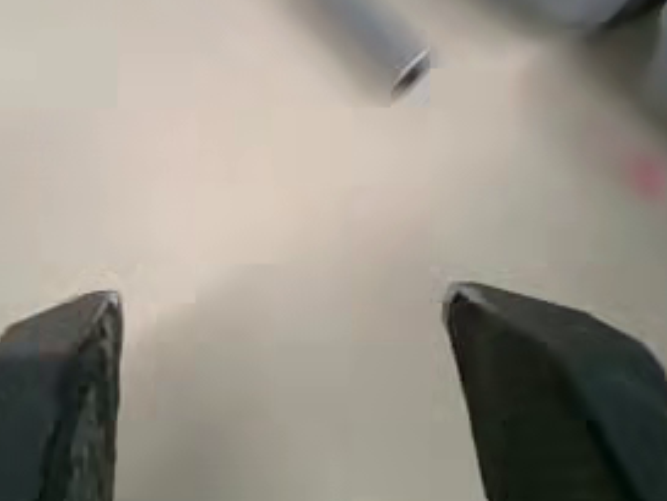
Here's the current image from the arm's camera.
When pixel (546, 355) and pixel (524, 142) are compared by distance to the camera, the closer is pixel (546, 355).
Of pixel (497, 52) and pixel (638, 472), nearest the camera position is pixel (638, 472).
From pixel (416, 113) to pixel (546, 355) it is 4.6 inches.
The camera is separated from pixel (416, 113) by 7.6 inches.
